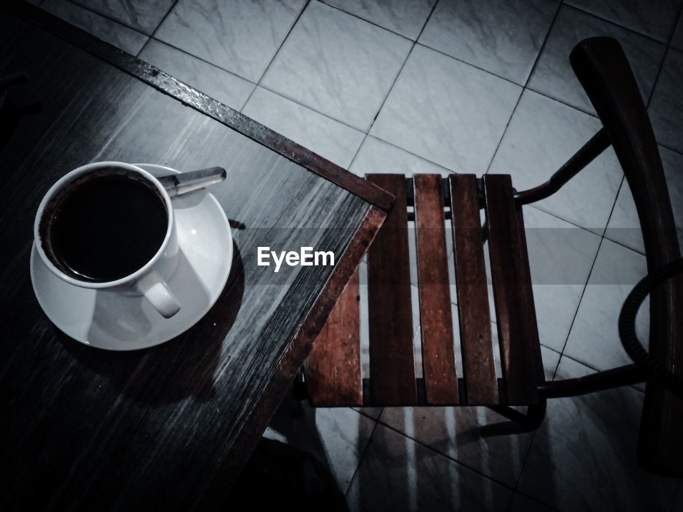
The white saucer sits 42.9 centimeters from the camera.
The width of the white saucer is 14.6 centimeters.
The scene depth at the metal spoon is 42.8 centimeters.
